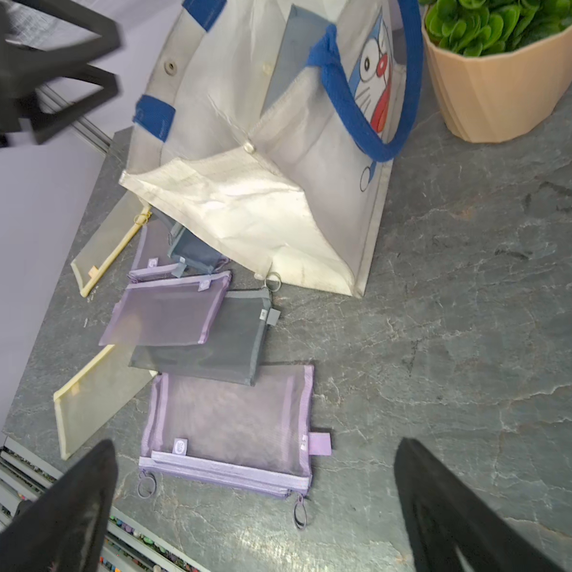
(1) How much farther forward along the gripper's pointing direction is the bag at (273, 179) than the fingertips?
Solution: Approx. 17.3 cm.
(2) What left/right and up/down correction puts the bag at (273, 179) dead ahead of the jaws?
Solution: Right 1.2 cm, up 4.4 cm.
